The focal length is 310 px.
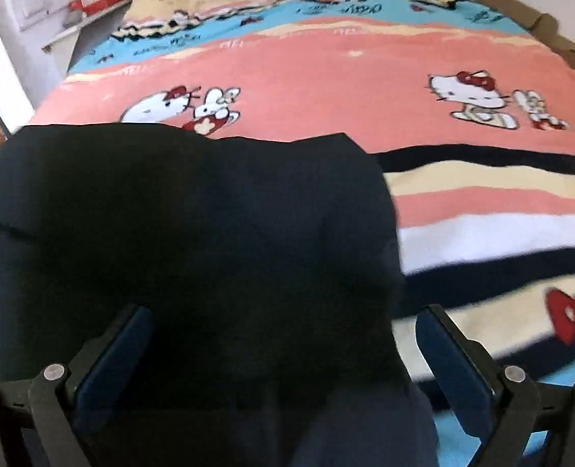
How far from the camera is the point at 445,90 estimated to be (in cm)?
43.0

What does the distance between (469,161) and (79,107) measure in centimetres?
77.4

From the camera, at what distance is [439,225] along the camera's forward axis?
0.263 metres

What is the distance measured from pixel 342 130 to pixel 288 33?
443 millimetres

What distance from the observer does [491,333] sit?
0.624ft

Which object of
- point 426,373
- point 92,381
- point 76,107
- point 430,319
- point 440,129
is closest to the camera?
point 92,381

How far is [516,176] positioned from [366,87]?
0.896 ft

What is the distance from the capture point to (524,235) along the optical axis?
235 millimetres

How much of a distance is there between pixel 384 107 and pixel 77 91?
79.3 cm

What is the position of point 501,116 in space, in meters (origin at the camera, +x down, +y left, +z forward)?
(-0.174, -0.330, 0.372)

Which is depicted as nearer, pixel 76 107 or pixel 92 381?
pixel 92 381

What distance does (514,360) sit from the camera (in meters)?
0.170

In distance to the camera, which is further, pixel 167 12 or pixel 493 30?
pixel 167 12

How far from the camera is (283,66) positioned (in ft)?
1.726

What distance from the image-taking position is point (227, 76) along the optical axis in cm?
52.7

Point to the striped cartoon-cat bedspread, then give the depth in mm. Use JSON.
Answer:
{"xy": [379, 72], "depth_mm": 482}

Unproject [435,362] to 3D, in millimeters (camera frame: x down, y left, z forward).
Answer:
(45, -51, 93)

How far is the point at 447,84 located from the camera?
0.444m
